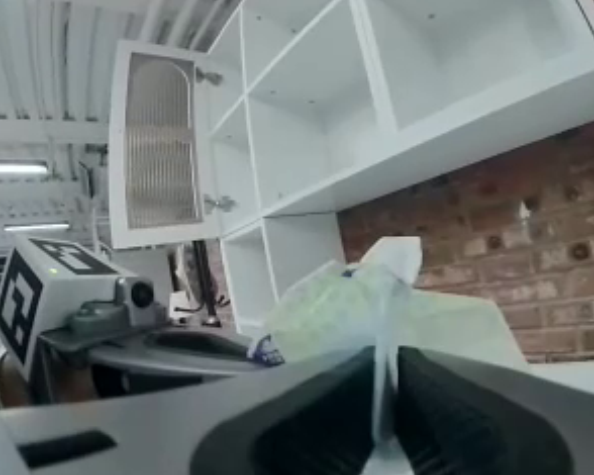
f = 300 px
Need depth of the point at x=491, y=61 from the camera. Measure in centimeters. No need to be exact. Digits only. 45
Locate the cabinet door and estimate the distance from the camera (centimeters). x=156, y=168, 91 cm
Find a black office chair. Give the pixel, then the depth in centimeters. Not in this picture
